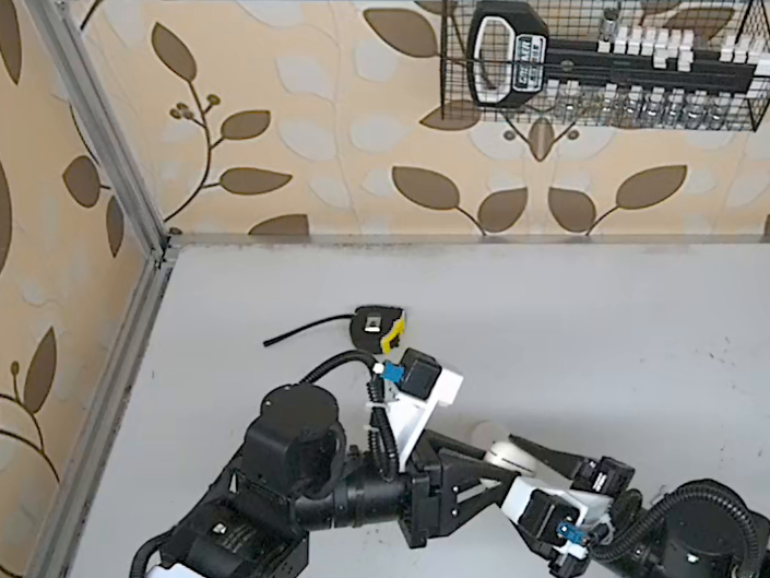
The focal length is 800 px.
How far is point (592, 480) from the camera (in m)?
0.640
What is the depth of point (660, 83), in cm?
86.4
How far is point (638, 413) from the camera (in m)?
1.040
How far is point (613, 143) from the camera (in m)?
1.125
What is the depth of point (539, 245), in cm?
125.3
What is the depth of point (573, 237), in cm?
126.2
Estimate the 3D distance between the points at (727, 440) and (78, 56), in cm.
94.8
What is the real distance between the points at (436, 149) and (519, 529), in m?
0.643
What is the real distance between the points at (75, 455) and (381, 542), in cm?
44.2
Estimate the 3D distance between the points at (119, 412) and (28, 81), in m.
0.421
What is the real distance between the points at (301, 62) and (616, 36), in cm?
42.7
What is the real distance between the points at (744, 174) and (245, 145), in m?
0.717
